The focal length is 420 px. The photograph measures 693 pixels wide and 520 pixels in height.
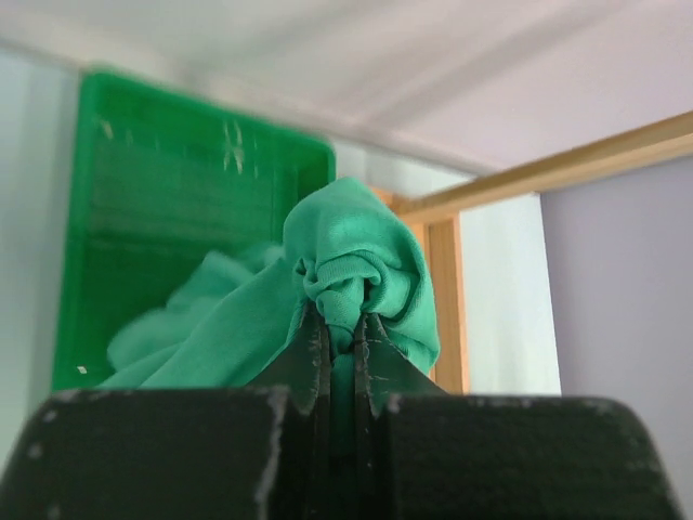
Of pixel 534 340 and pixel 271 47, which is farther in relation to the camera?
pixel 534 340

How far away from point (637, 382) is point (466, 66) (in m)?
0.707

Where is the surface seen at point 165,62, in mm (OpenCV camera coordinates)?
(-189, -205, 428)

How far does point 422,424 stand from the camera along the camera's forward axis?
3.3cm

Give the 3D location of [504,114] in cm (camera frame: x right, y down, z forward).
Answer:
(22.0, -21.3, 60.1)

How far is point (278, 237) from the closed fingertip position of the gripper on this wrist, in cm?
34.9

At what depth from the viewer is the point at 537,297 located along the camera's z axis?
857mm

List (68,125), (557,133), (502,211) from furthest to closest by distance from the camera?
(502,211)
(557,133)
(68,125)

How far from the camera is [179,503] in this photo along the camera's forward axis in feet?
0.099

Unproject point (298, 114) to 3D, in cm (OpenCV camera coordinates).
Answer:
(-6.7, -19.3, 54.5)

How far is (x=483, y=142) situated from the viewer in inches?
27.52

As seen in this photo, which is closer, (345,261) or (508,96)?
(345,261)

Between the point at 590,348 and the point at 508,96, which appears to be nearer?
the point at 508,96

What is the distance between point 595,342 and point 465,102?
0.606 metres

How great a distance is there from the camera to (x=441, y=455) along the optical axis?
0.032 m

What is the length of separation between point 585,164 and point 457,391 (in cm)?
35.5

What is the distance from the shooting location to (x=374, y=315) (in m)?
0.128

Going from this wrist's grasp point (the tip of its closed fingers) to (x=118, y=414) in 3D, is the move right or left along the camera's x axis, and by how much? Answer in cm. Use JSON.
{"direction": "left", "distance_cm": 1.7}

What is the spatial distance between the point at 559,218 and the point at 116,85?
2.906 feet

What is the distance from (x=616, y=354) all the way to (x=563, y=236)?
265 mm

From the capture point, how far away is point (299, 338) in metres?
0.106

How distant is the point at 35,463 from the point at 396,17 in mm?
434

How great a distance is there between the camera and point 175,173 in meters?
0.423

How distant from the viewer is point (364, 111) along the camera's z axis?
0.566 m

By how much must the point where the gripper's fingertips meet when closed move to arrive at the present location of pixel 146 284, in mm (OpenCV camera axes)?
(-188, 2, 243)

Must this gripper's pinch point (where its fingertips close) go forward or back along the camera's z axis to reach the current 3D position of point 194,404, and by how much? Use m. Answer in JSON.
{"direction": "back", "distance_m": 0.115}

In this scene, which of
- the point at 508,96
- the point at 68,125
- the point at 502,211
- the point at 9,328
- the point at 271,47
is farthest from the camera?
the point at 502,211
